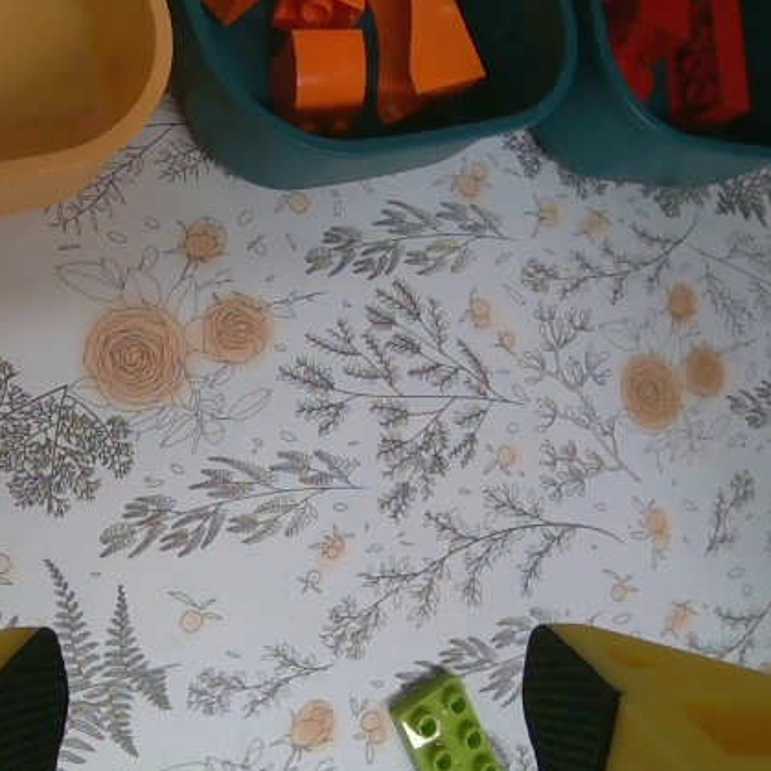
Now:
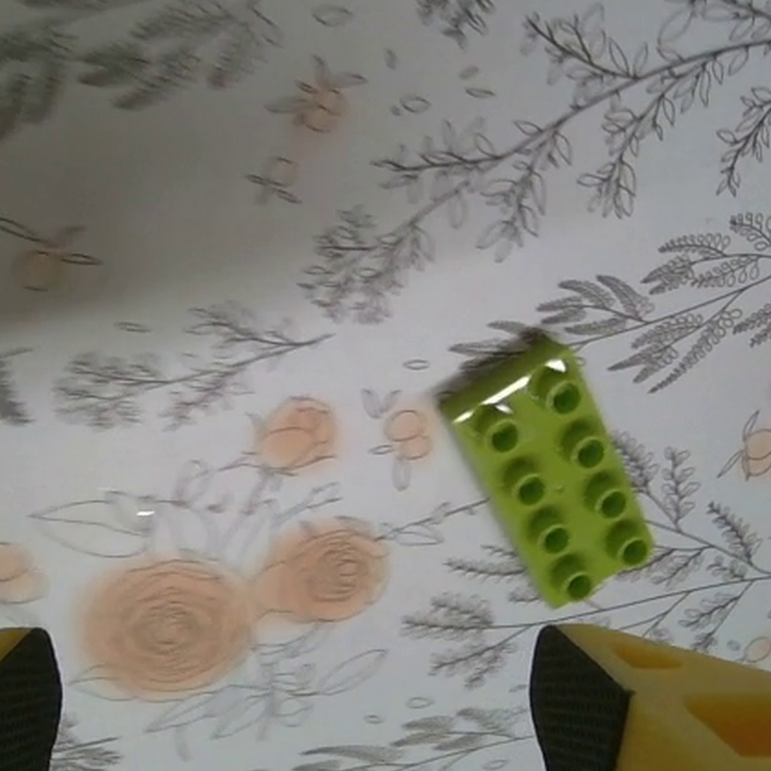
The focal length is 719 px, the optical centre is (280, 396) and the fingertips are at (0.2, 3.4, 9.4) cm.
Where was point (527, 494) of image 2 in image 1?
[441, 765]
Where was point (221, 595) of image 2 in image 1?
out of view
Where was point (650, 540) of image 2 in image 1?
out of view
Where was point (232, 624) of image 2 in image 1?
out of view
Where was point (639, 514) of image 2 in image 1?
out of view
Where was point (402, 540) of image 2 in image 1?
out of view
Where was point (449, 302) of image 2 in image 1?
[394, 648]
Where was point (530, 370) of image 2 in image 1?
[438, 688]
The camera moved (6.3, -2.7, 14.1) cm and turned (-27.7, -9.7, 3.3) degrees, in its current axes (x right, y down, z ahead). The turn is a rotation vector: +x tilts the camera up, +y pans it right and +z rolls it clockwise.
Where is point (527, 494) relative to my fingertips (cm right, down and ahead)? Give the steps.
Match in image 1: (441, 765)
Lens distortion: small
Without the rotation = (441, 765) rotated by (27.7, 9.7, -3.3) degrees = (561, 385)
Disparity in y = 385 - 494 = -109 px
Pixels from centre = 385 - 396 = -11 px
Depth = (focal length · move down - pixels from centre · move ahead) / disparity = (719 · (-2.7) - (-11) · 14.1) / (-109) = (-1941.3 - (-155.1)) / (-109) = -1786.2 / (-109) = 16.4 cm
Right of the camera = (x - centre x) · depth / focal length = (527 - 280) · 16.4 / 719 = 5.6 cm
Down from the camera = (y - centre y) · depth / focal length = (494 - 396) · 16.4 / 719 = 2.2 cm
Offset = (right, down, depth) - fingertips = (5.6, 2.2, 16.4) - (0.2, 3.4, 9.4) = (5.4, -1.2, 7.0) cm
Is that point where the fingertips would close? no
